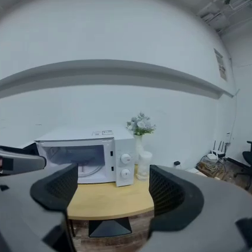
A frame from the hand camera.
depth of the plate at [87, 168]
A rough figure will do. 43 cm
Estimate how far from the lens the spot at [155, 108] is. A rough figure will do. 88 cm
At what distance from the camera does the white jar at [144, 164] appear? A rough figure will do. 40 cm
